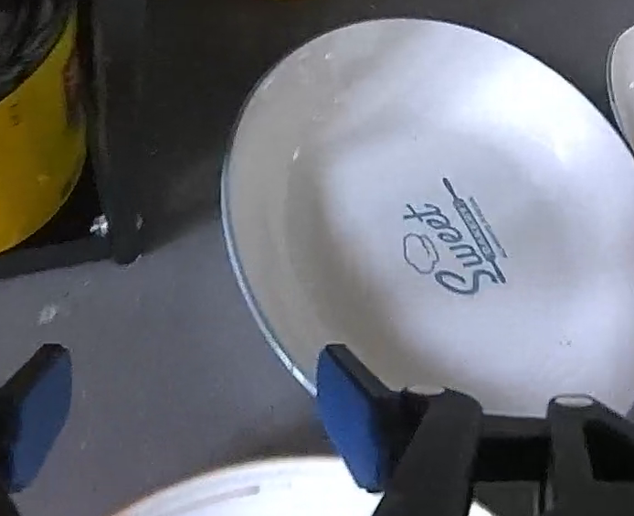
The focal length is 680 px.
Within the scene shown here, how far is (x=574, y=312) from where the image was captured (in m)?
0.291

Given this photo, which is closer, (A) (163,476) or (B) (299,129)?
(A) (163,476)

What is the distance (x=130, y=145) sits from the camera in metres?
0.187

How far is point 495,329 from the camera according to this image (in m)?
0.282

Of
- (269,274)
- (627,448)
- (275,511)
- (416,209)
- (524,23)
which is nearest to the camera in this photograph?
(627,448)

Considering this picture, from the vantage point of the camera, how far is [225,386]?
248mm

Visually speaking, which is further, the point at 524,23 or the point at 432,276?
the point at 524,23

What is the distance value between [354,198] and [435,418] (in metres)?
0.200

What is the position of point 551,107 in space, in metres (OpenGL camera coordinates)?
(0.117, 0.070, -0.314)

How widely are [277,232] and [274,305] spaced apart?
35mm

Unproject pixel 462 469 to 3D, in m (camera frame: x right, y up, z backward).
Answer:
(0.019, -0.027, -0.082)

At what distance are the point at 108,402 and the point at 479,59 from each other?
22.6 cm

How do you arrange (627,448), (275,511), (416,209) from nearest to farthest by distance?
(627,448) → (275,511) → (416,209)

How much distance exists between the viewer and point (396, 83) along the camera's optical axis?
0.306 meters

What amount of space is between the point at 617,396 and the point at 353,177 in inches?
5.75

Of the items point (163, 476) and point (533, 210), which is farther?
point (533, 210)

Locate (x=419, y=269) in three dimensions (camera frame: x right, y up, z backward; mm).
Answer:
(43, -5, -284)

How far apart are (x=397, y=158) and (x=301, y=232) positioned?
0.066m

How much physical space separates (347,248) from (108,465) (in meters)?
0.127

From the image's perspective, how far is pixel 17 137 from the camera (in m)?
0.176

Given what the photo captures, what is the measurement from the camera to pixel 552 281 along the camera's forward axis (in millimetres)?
299

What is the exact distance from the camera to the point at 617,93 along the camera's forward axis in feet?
1.091

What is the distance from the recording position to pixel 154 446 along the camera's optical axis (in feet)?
0.758
